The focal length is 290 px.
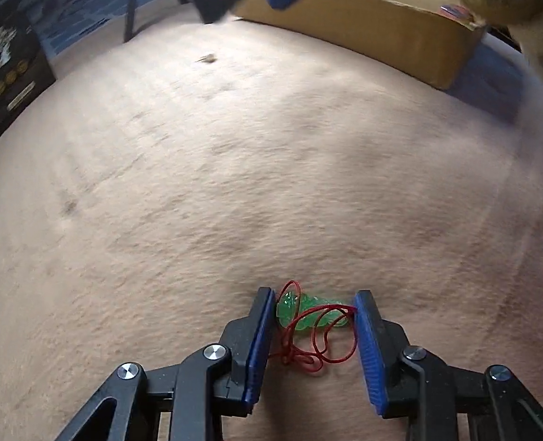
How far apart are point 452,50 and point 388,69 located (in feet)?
0.19

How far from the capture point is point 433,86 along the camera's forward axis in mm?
190

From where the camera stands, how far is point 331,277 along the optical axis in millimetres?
124

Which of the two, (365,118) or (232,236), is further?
(365,118)

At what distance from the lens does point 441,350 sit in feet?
0.33

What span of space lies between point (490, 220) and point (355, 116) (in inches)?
4.13

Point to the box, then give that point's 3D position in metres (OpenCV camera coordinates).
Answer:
[381, 29], at (0.079, -0.149, 0.179)

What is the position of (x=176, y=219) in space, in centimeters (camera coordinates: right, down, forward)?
(-4.9, -0.1, 14.5)

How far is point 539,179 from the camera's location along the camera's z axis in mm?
140

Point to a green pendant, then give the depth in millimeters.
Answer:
(313, 316), 115 millimeters

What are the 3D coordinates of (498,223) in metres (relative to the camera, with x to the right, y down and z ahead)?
(0.126, 0.001, 0.127)

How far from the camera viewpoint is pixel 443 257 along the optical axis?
0.12 meters

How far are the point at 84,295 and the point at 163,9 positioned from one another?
43.5 cm

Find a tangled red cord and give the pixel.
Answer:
[310,350]

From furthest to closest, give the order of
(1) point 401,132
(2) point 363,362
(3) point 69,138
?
1. (3) point 69,138
2. (1) point 401,132
3. (2) point 363,362

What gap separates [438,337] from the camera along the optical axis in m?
0.10

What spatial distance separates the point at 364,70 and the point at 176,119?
0.481 feet

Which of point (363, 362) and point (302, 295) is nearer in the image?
point (363, 362)

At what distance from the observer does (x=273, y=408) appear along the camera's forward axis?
0.322ft

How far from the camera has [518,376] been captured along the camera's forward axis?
0.09 metres
